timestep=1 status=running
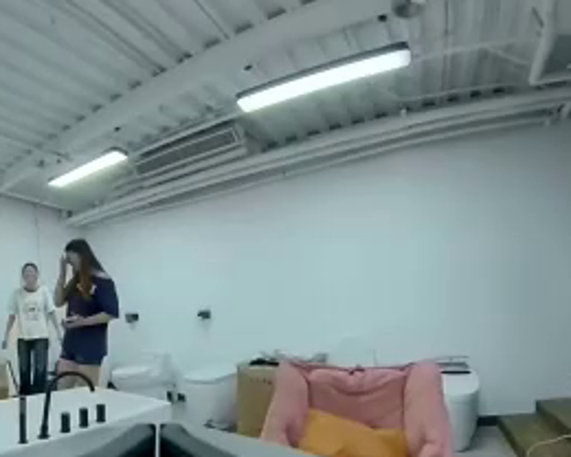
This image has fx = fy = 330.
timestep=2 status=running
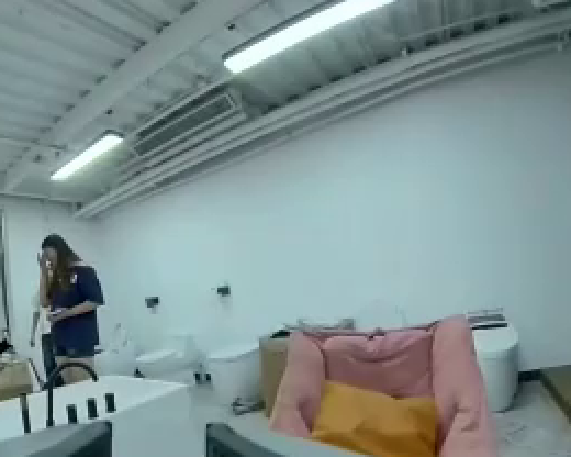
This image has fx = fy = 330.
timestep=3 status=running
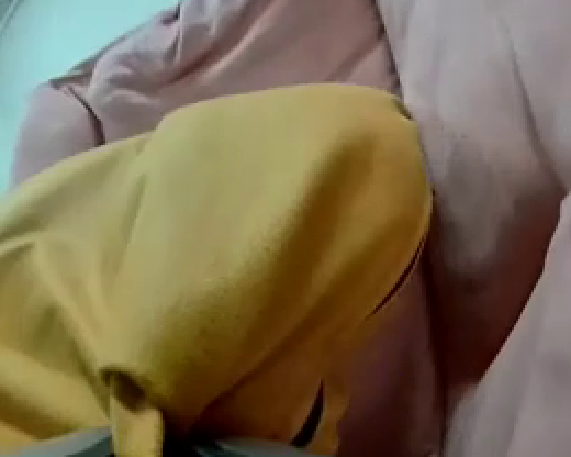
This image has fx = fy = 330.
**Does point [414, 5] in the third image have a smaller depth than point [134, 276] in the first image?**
Yes.

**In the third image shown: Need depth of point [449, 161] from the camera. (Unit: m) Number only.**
0.21

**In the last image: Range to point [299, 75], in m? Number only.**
0.30

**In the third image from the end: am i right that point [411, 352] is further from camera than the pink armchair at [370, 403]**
Yes.

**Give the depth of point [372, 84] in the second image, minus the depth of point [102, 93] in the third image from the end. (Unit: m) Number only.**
0.44

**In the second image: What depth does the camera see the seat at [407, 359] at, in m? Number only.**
1.13

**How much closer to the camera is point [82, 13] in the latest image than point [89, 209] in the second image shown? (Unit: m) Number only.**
1.93

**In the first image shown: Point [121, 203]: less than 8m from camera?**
Yes.

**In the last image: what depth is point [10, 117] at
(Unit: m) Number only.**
3.21

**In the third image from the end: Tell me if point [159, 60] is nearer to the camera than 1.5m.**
No.

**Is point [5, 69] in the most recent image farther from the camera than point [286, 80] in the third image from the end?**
Yes.

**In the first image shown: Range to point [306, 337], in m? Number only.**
3.24

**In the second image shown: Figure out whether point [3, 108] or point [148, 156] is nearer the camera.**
point [3, 108]

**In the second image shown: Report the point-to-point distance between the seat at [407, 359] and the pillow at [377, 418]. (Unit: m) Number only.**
0.28

